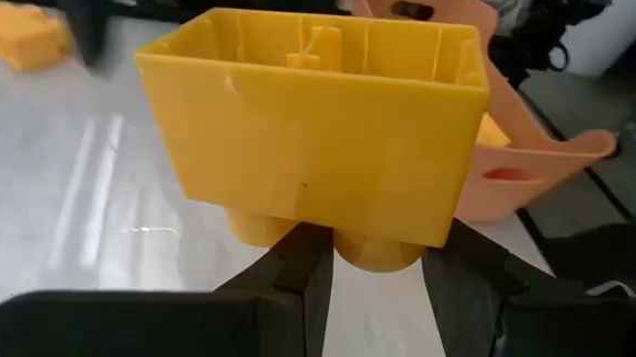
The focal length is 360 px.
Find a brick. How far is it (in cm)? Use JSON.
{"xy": [319, 127], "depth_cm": 6.5}
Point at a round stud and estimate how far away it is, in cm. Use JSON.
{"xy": [375, 250], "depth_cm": 8.5}
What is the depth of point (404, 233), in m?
0.077
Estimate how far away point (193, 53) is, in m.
0.079
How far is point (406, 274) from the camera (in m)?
0.296
